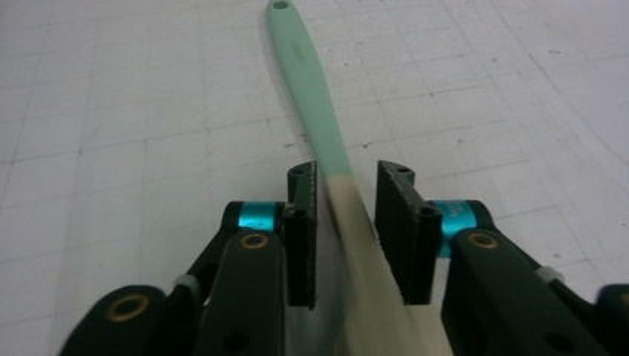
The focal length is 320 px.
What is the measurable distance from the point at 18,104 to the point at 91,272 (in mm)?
87

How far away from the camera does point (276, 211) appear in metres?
0.075

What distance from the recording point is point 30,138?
0.413 ft

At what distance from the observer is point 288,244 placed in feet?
0.223

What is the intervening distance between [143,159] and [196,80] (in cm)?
4.2

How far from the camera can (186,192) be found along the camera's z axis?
11.5cm

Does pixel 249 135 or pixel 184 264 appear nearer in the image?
pixel 184 264

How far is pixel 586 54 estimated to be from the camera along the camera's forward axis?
149mm

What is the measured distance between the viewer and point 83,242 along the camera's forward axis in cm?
10.6

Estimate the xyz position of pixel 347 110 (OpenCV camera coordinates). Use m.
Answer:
(0.014, -0.028, 0.133)

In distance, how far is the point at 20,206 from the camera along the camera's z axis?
11.2 centimetres

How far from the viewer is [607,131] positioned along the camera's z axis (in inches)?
5.01

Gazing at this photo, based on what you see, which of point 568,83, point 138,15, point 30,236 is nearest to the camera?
point 30,236

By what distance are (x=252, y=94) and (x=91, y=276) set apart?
0.088 metres

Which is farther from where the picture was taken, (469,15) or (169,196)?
(469,15)

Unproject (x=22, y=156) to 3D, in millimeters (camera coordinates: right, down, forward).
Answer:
(-111, -9, 122)

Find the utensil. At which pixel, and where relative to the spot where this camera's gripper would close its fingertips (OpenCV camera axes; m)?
[312,82], offset (-0.009, -0.050, 0.026)
